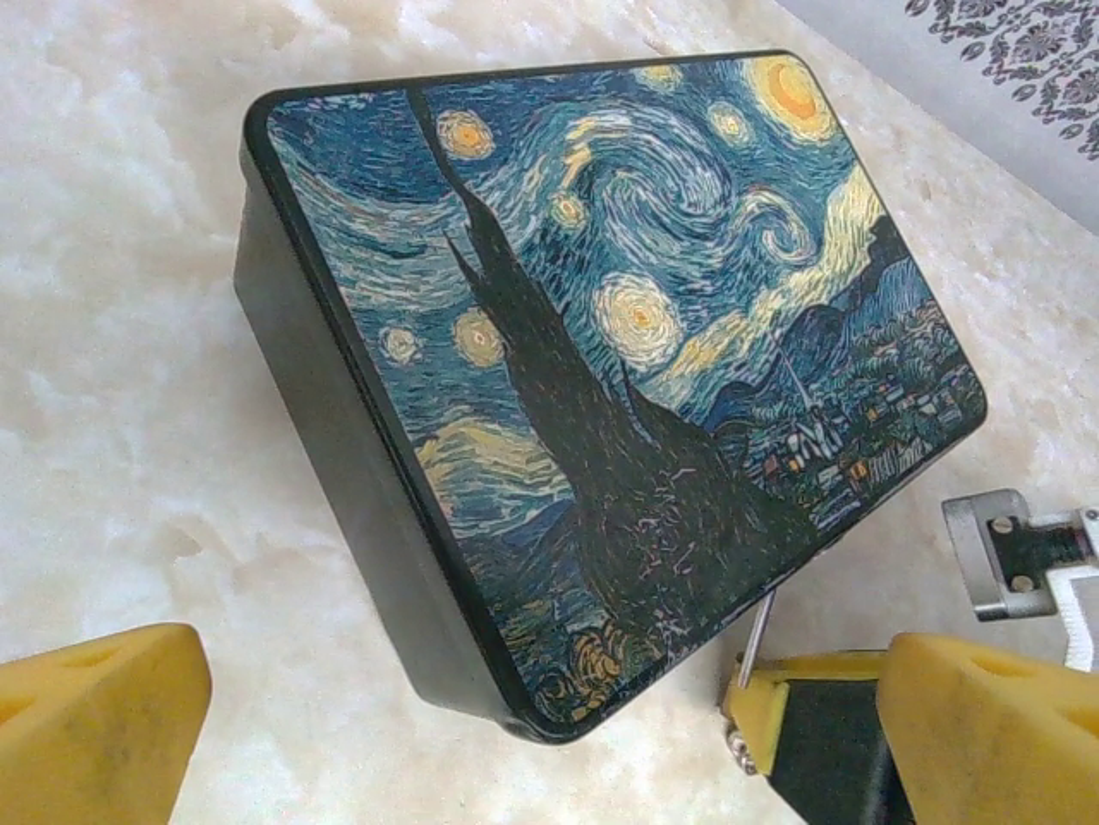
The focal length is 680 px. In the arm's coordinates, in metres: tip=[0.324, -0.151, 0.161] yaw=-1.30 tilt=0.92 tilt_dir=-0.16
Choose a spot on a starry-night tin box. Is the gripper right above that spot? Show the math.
Starry-night tin box: at (619, 327)
Spot straight below the gripper: (318, 664)
Offset right in the image: about 0.057 m
Offset up in the image: about 0.094 m
Image right, in the arm's axes = (cos(yaw), sin(yaw)) = (cos(-1.30), sin(-1.30)) = (0.267, -0.964)
Image up, in the arm's axes = (-sin(yaw), cos(yaw)) = (0.964, 0.267)
Move = offset right * image right + offset up * image up = 0.057 * (0.267, -0.964) + 0.094 * (0.964, 0.267) = (0.106, -0.030) m
Target = tip + move = (0.324, -0.151) + (0.106, -0.030) = (0.430, -0.181) m
Distance to move = sqrt(0.106^2 + (-0.030)^2) = 0.110 m
Lined up (within 0.02 m)? 0.110 >= 0.02, so no
